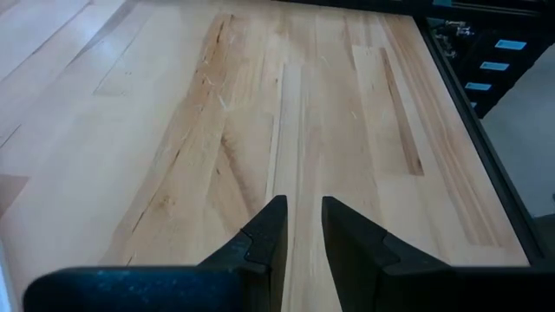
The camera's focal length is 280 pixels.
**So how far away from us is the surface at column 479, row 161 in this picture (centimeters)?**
26.9 centimetres

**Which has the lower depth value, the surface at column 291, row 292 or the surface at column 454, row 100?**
The surface at column 291, row 292

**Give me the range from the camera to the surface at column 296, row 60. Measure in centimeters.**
34.8 centimetres

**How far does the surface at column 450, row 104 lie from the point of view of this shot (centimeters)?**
31.8 centimetres

